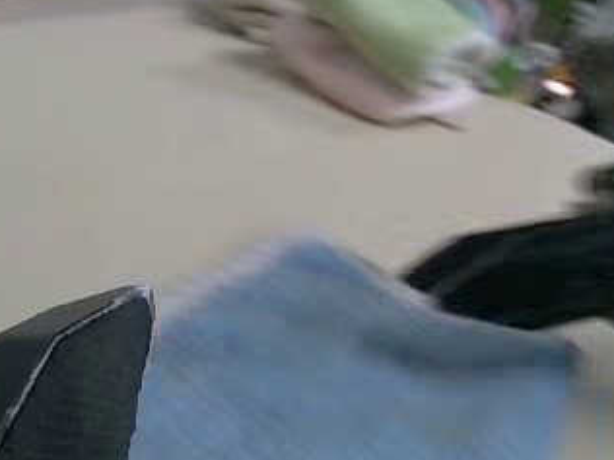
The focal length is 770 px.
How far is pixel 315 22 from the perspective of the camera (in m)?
0.582

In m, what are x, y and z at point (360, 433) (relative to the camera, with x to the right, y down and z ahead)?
(0.013, 0.050, 0.185)

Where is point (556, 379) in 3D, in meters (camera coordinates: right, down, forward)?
(0.077, 0.046, 0.231)

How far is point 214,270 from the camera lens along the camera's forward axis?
29.5 centimetres

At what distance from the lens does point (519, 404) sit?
213 millimetres

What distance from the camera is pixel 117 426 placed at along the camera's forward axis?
9.1 centimetres

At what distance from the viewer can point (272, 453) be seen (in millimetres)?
171

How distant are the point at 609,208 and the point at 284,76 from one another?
1.347 feet

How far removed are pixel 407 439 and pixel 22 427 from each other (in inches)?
5.26

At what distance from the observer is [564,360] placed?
23.8cm

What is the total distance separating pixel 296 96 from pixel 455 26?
0.138 meters

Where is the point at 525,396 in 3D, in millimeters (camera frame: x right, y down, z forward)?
(63, 49, 218)

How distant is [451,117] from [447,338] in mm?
411

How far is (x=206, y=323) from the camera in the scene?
23.2 cm

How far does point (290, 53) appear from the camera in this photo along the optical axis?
592 millimetres

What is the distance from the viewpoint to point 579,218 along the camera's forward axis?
9.07 inches
